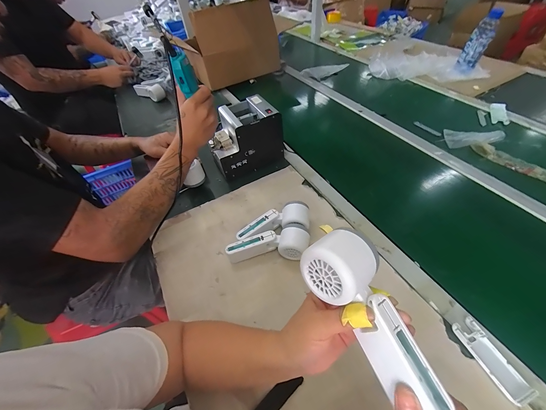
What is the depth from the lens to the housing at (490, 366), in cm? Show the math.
Edge pixels: (456, 323), (528, 404)
Real span parallel to the image plane ≈ 15.8 cm
Span in the image = √((528 - 456)² + (404 - 323)²) = 108 px
Focal length ≈ 240 px
Distance = focal length × real span / span in the image = 240 × 15.8 / 108 = 35.1 cm
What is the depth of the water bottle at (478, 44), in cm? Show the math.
Edge pixels: (500, 8), (459, 71)
Real span parallel to the image plane ≈ 28.5 cm
Span in the image = √((500 - 459)² + (71 - 8)²) = 75 px
Distance = focal length × real span / span in the image = 240 × 28.5 / 75 = 91.2 cm
